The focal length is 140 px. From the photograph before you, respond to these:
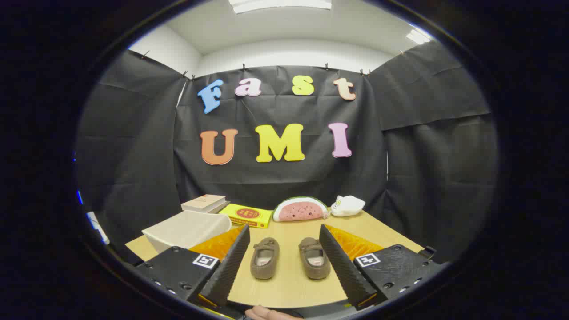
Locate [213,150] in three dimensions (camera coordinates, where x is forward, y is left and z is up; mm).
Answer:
(1006, 590, 113)

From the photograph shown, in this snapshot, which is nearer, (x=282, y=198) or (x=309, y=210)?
(x=309, y=210)

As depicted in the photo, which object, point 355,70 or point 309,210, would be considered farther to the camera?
point 355,70

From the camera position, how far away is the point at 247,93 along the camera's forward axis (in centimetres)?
101.6

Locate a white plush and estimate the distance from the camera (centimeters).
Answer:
[347,205], 69.2 centimeters

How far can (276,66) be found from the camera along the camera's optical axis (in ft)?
3.328

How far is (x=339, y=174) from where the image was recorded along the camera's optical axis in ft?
3.422

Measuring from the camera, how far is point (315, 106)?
1.037 meters

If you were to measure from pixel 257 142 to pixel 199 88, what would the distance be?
915 mm

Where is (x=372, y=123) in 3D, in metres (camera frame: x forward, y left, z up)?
(0.991, -0.686, 0.366)

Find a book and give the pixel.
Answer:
(204, 203)

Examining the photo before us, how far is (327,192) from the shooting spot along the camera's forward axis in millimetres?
1038

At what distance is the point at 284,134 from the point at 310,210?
631mm

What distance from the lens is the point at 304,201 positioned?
2.383ft

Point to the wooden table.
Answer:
(289,284)

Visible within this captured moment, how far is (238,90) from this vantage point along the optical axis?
101.3cm

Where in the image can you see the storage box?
(186,229)

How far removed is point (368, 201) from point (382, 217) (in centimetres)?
24.0

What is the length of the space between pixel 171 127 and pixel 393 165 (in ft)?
6.329

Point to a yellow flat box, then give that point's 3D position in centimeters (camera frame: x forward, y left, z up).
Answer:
[246,215], at (67.0, 21.5, -31.1)

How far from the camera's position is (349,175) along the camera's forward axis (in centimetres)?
104.6

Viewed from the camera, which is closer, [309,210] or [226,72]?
[309,210]

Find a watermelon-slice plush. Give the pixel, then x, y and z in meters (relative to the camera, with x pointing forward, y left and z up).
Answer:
[300, 210], at (0.710, -0.060, -0.284)
